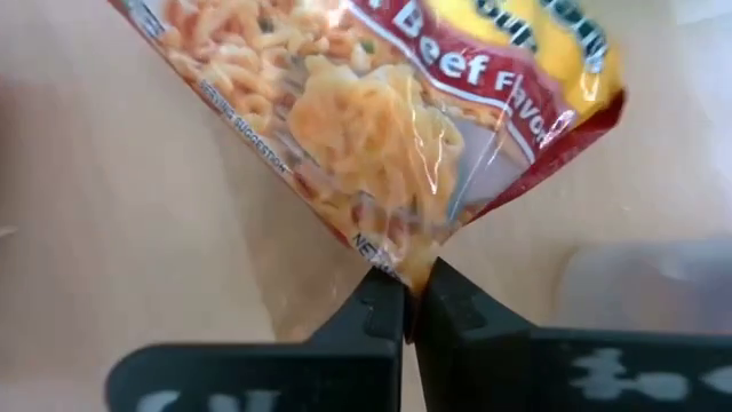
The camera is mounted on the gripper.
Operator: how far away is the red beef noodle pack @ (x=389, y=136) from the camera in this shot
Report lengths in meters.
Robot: Approximately 0.084 m.
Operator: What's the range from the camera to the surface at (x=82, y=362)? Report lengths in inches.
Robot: 4.9 in from the camera.
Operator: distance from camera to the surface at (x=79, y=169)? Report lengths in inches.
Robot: I'd estimate 4.9 in.
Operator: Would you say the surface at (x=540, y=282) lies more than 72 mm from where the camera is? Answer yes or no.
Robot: Yes.
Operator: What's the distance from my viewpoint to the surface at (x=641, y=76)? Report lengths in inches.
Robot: That's 5.9 in.
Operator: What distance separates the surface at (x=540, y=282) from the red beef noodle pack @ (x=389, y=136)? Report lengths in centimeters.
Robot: 9.9 cm
